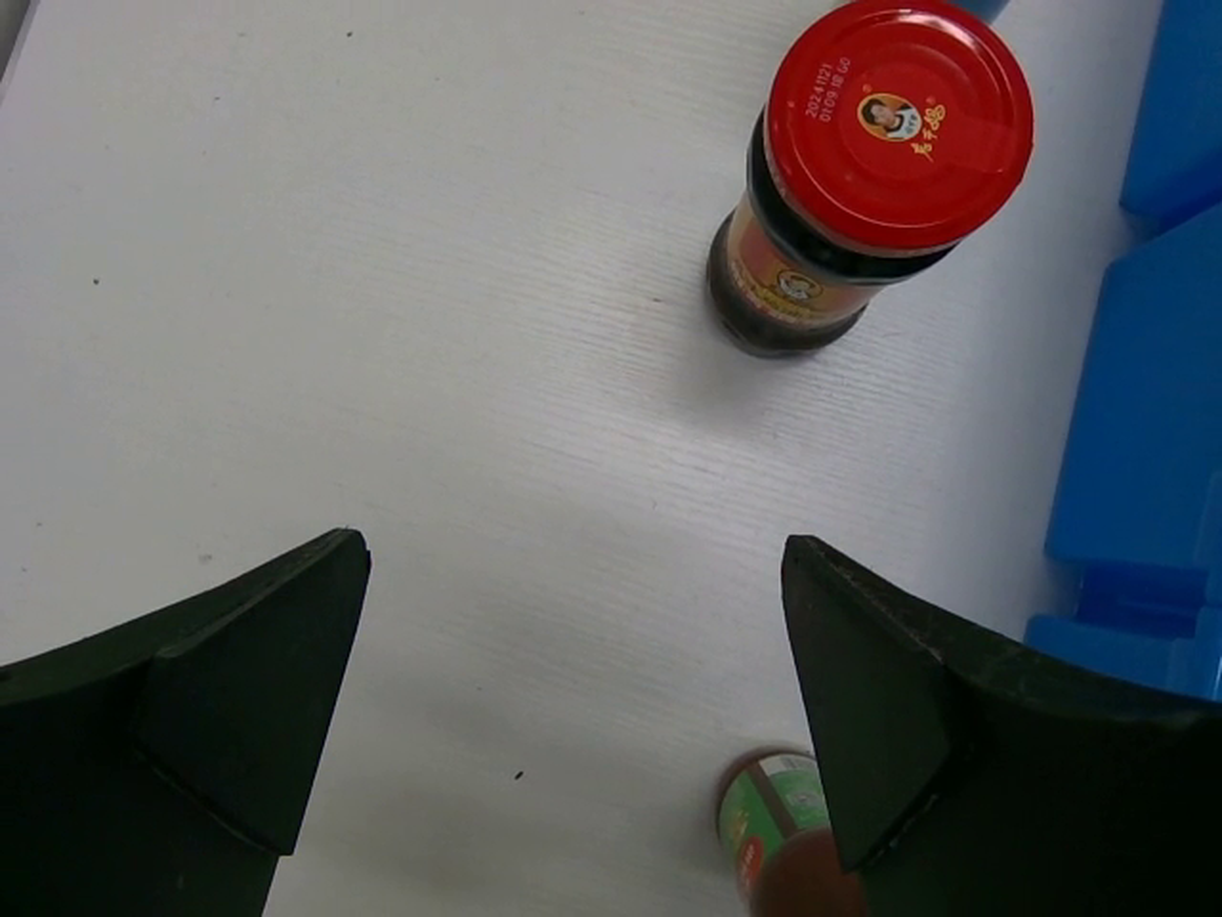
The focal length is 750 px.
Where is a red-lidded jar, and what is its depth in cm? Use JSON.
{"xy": [892, 138], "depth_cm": 18.3}
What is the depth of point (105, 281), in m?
0.323
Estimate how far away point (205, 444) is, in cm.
31.6
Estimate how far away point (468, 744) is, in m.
0.306
